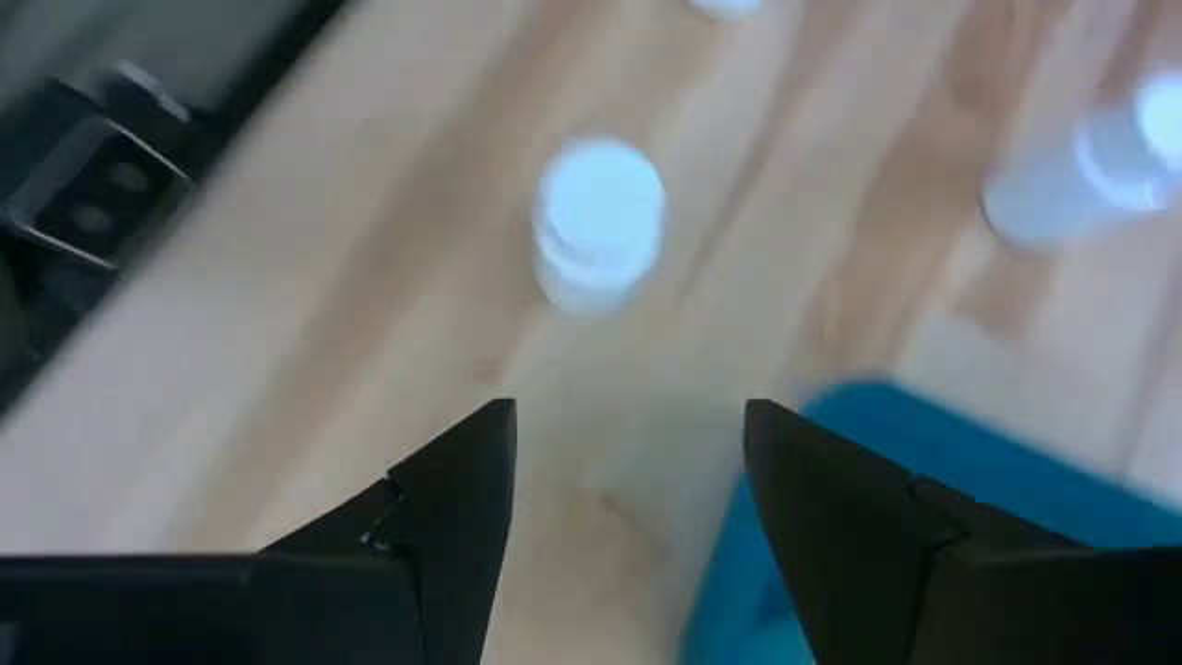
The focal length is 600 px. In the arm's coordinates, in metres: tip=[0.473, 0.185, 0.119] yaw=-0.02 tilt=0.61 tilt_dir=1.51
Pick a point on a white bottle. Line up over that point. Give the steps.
White bottle: at (1101, 178)
Where the gripper would land: (607, 460)
Offset right in the image ~ 0.174 m
Offset up in the image ~ 0.098 m
Image right, in the arm's axes = (cos(yaw), sin(yaw)) = (cos(-0.02), sin(-0.02)) = (1.000, -0.020)
Image up, in the arm's axes = (-sin(yaw), cos(yaw)) = (0.020, 1.000)
Move = offset right * image right + offset up * image up = 0.174 * (1.000, -0.020) + 0.098 * (0.020, 1.000) = (0.176, 0.095) m
Goal = tip + move = (0.473, 0.185) + (0.176, 0.095) = (0.649, 0.280) m
Distance to move = sqrt(0.176**2 + 0.095**2) = 0.200 m
Lined up to begin with (within 0.02 m)? 0.200 >= 0.02, so no
